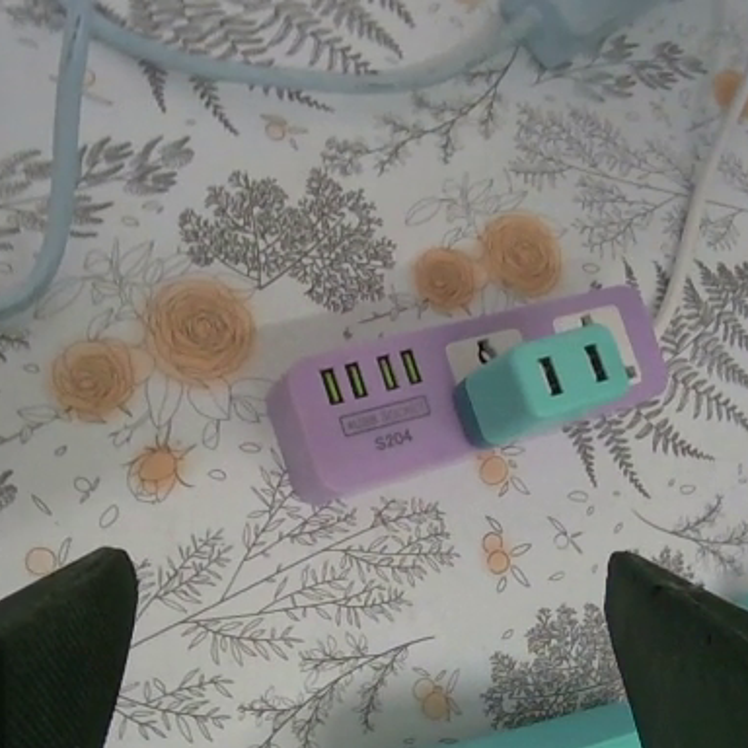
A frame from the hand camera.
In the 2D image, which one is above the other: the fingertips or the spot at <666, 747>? the fingertips
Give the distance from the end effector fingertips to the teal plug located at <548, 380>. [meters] about 0.118 meters
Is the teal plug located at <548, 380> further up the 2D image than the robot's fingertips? yes
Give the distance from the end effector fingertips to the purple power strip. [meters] about 0.121 meters
